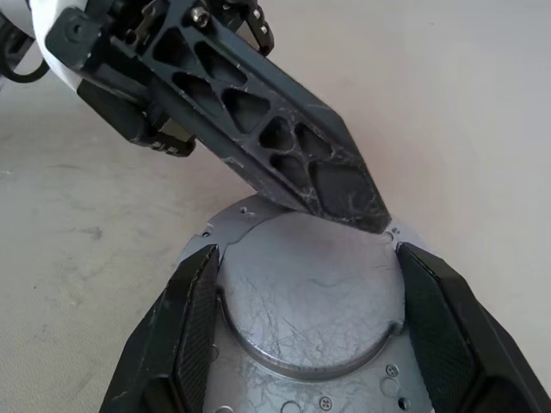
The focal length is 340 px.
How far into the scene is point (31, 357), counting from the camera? 0.115 m
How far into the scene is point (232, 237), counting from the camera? 0.107 m
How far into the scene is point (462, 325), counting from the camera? 0.069 m
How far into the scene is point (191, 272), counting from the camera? 0.085 m
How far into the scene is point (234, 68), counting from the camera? 0.079 m
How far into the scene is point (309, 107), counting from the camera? 0.074 m
